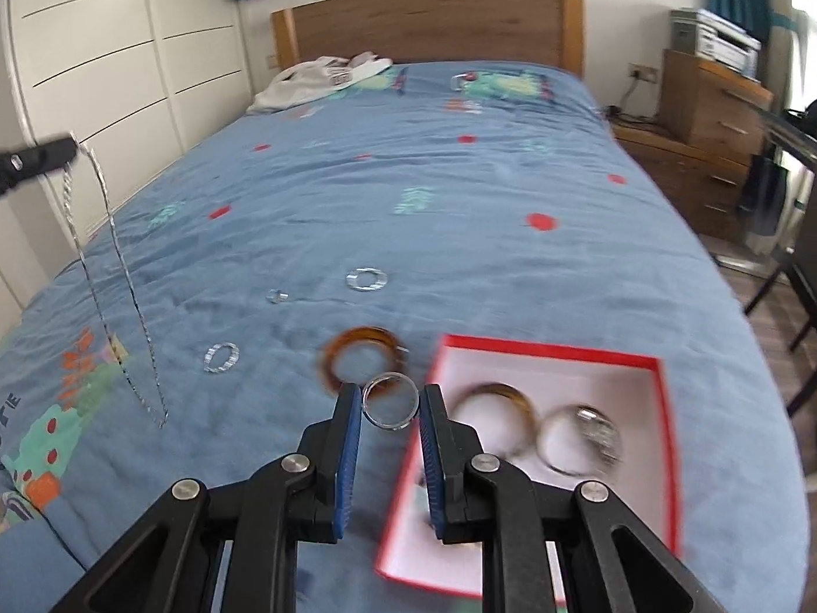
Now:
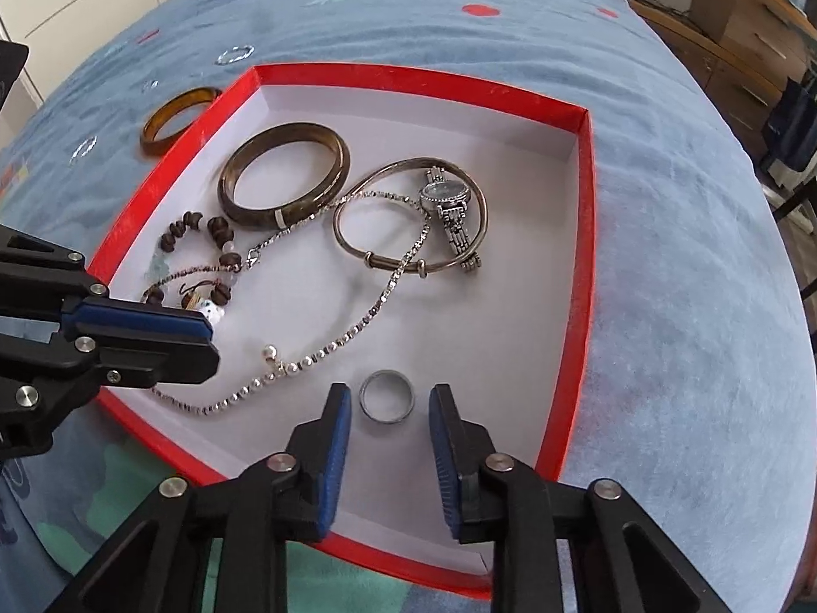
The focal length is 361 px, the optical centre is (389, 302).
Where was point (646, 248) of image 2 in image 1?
[687, 426]
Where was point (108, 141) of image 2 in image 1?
[263, 359]
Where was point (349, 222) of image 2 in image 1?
[547, 453]
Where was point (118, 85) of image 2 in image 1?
[225, 279]
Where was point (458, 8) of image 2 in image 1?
[524, 220]
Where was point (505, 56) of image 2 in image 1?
[585, 289]
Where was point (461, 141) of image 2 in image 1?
[584, 382]
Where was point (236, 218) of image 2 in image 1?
hidden
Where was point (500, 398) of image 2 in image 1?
hidden
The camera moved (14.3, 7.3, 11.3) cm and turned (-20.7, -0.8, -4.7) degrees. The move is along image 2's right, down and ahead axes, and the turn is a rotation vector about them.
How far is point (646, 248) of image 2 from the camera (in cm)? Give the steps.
Same point in image 1: (687, 426)
Lens distortion: too large to triangulate
Depth by eye ≈ 14.1 cm
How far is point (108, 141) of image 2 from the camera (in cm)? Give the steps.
Same point in image 1: (263, 359)
Lens distortion: too large to triangulate
Depth by eye ≈ 23.6 cm
